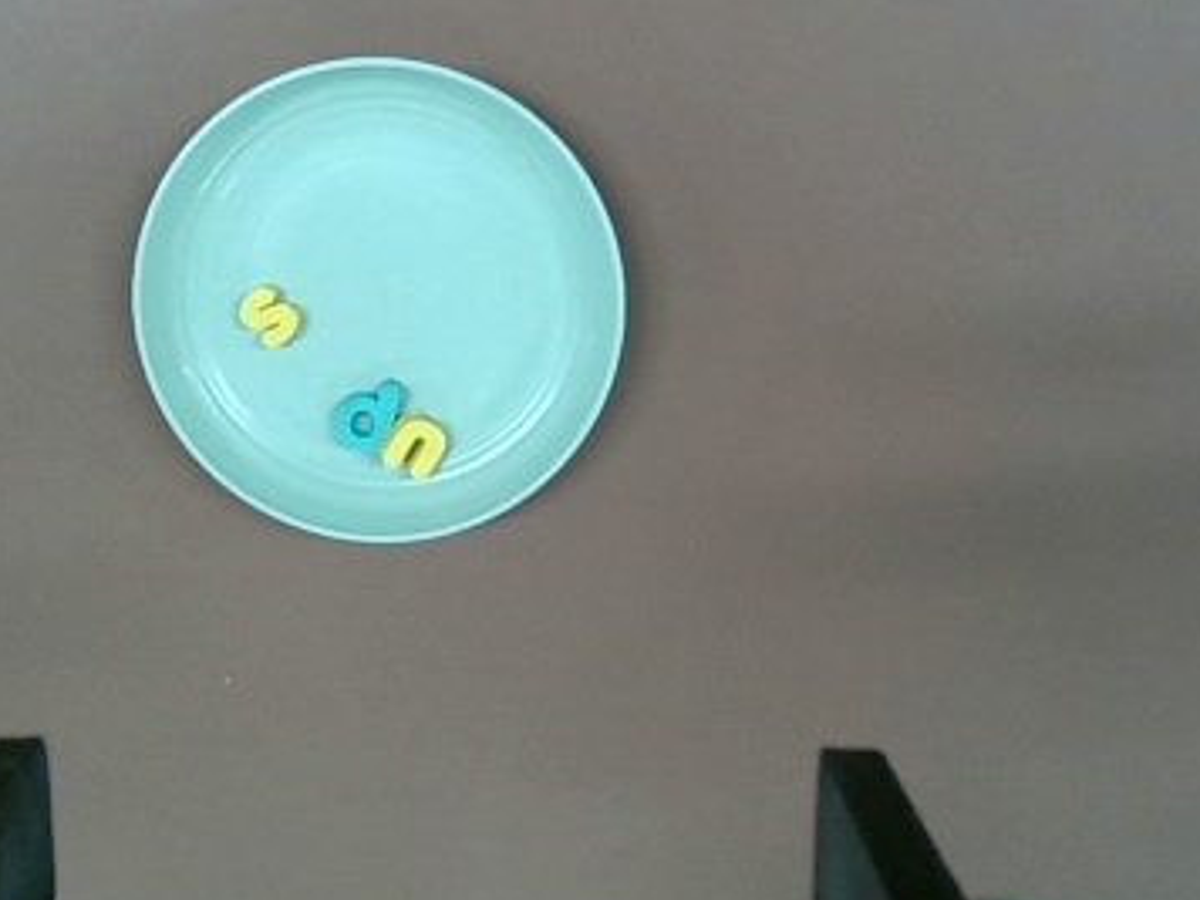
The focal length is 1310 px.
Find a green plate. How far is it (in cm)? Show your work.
Location: (436, 237)
Endpoints: (137, 278), (621, 322)
Size in pixels = √((621 − 137)² + (322 − 278)²) = 486 px
Real size ≈ 19.6 cm
Distance = focal length × real size / size in pixels = 1310 × 19.6 / 486 = 52.8 cm
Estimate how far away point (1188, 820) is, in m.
0.59
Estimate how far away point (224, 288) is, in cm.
54.3
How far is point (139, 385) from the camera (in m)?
0.56
